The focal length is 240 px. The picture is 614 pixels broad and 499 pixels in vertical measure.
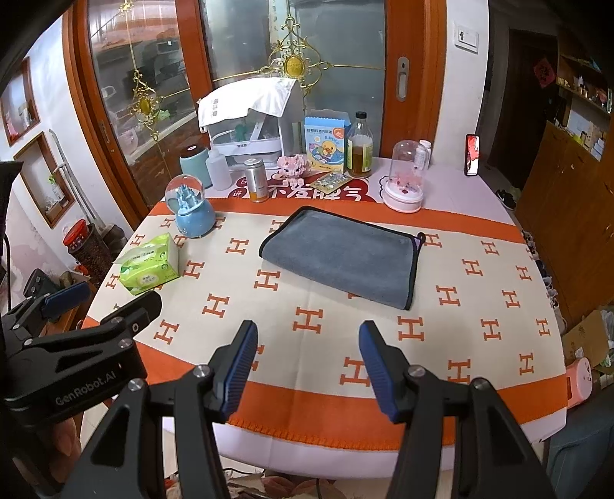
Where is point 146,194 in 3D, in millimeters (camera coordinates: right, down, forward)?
(-973, -419, 1135)

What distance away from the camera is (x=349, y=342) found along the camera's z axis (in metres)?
0.35

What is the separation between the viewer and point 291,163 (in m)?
0.61

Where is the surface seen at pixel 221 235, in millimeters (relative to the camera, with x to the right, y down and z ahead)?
(-206, -66, 533)

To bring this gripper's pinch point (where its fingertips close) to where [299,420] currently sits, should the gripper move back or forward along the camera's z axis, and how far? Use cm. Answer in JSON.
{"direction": "forward", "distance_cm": 15.1}

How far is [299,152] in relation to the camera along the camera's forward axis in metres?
0.81

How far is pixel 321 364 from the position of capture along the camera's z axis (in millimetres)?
335

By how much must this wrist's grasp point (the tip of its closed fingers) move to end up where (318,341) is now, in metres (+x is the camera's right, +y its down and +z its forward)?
(0.016, 0.087, 0.229)

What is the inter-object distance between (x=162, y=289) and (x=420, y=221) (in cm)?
62.2

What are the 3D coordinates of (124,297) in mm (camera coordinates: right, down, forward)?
(-435, 80, 431)

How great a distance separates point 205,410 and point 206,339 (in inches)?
13.54

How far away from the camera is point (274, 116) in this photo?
58.4cm

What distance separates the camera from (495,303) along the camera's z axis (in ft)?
1.20

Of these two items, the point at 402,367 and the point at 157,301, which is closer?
the point at 402,367

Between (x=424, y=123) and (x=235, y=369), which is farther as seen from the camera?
(x=424, y=123)

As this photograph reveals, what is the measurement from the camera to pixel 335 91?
25.11 inches

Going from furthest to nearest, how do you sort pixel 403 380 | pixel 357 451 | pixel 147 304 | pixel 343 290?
1. pixel 343 290
2. pixel 357 451
3. pixel 147 304
4. pixel 403 380

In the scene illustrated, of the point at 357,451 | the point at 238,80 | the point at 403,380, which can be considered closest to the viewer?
the point at 403,380

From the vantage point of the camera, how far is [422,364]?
0.32 metres

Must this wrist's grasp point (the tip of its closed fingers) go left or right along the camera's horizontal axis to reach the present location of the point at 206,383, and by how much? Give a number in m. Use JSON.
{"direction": "left", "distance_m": 0.040}

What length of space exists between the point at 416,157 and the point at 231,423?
623mm

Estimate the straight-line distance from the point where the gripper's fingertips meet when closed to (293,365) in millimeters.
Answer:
240

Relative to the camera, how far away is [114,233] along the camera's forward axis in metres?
1.26

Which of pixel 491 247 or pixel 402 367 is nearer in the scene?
pixel 402 367

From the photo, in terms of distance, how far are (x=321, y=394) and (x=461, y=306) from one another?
0.991 ft

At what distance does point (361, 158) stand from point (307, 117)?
0.648 feet

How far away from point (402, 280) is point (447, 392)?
1.147ft
